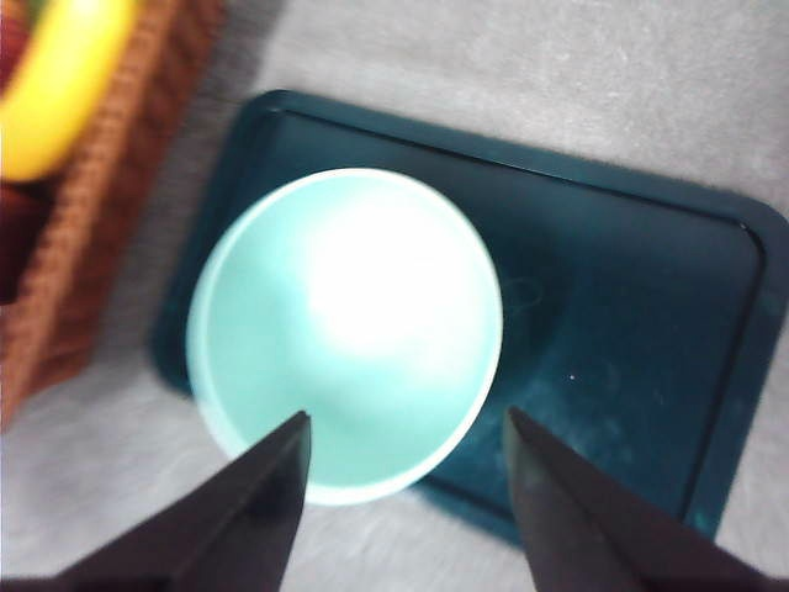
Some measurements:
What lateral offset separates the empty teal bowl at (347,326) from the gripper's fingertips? Left 0.027 m.
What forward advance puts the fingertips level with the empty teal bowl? ~0.130 m.
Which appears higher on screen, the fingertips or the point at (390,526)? The fingertips.
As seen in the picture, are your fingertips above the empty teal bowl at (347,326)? No.
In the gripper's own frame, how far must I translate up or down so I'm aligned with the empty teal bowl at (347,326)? Down 0.035 m.
